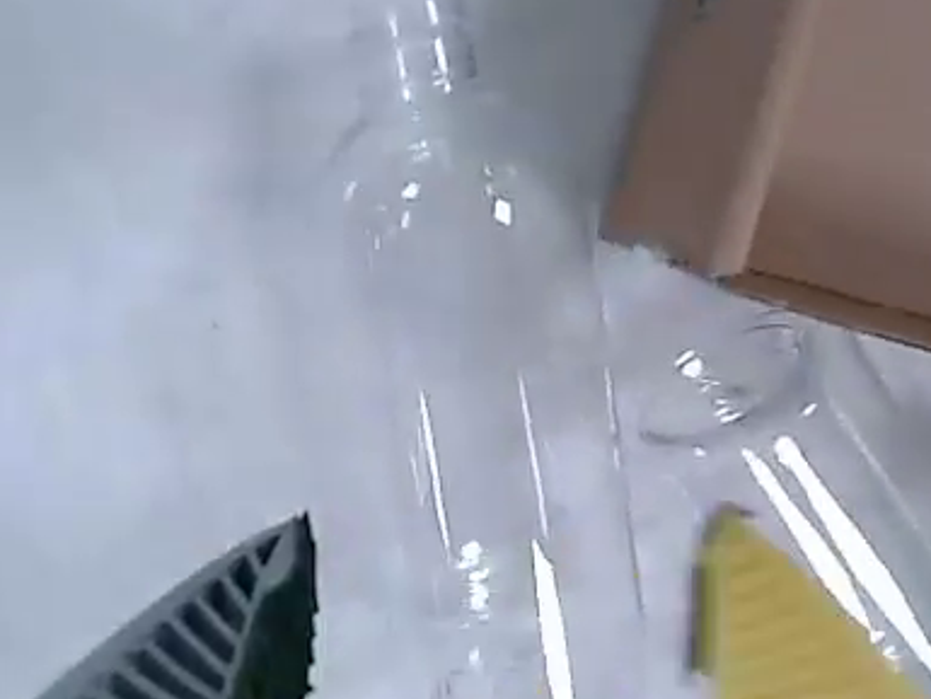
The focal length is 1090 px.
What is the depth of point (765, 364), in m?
0.198
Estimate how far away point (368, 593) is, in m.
0.201
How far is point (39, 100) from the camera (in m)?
0.178
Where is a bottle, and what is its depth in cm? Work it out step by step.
Position in the image: (465, 243)
Opposite edges: (393, 389), (606, 346)
Apparent span = sqrt((606 - 393)**2 + (389 - 346)**2) = 217 px
True span ~ 3.9 cm
Depth = focal length * true span / apparent span = 1090 * 3.9 / 217 = 19.6 cm
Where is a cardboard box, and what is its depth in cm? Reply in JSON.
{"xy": [895, 129], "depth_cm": 18.9}
